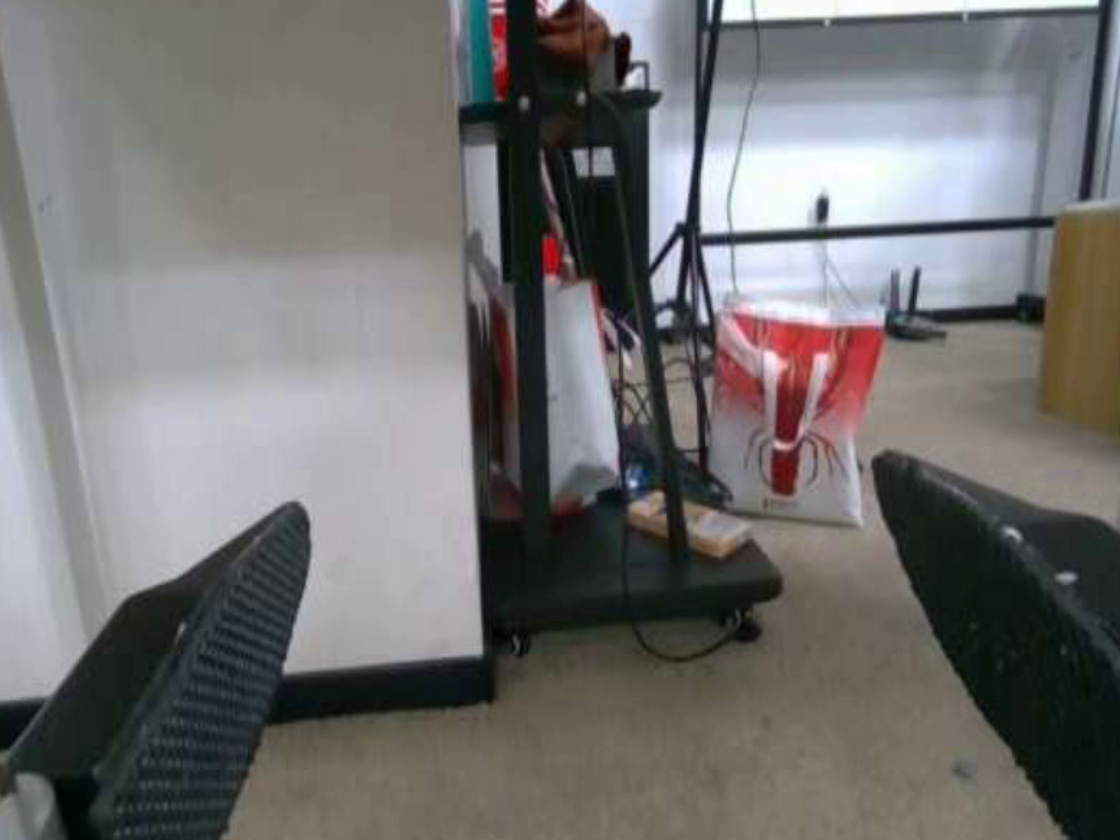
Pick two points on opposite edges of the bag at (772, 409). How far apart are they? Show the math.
Actual span: about 26.1 cm
Endpoints: (713, 406), (862, 416)
Span in pixels = sqrt((862 - 713)^2 + (416 - 406)^2) = 149 px
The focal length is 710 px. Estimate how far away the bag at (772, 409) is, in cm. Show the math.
Depth = focal length * actual span / span in pixels = 710 * 26.1 / 149 = 124.4 cm
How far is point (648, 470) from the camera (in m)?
1.30
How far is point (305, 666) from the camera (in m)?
0.88
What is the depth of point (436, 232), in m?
0.78
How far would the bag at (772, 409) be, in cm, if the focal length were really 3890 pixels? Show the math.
Depth = focal length * actual span / span in pixels = 3890 * 26.1 / 149 = 681.4 cm
